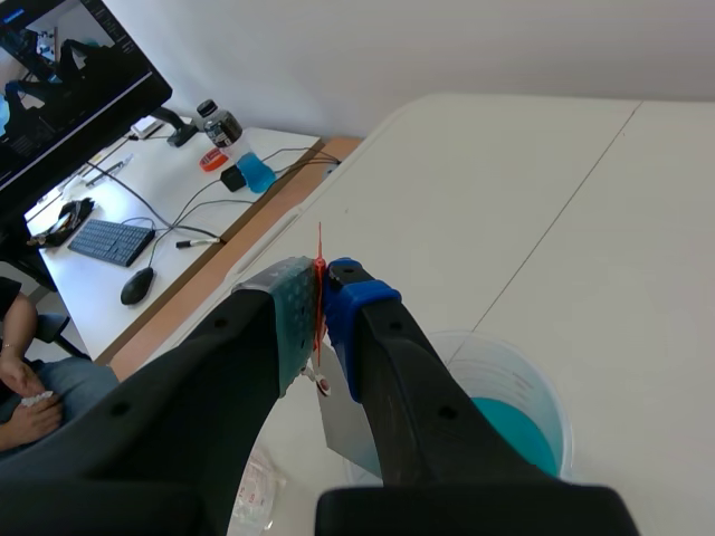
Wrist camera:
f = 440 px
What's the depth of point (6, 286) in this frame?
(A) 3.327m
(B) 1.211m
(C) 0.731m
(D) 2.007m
B
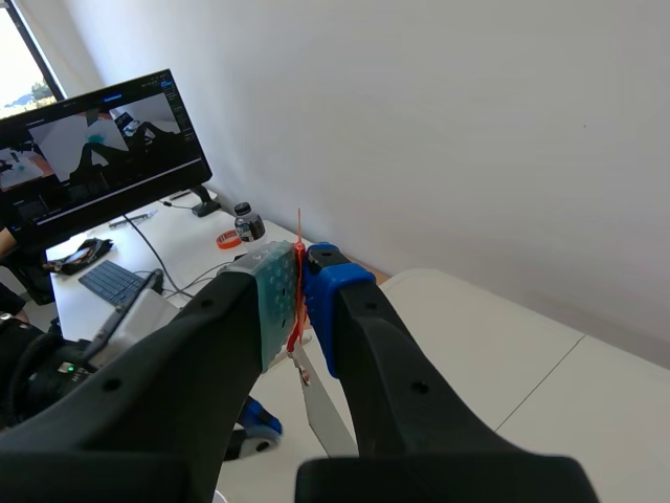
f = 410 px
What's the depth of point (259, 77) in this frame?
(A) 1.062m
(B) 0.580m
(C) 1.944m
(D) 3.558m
A
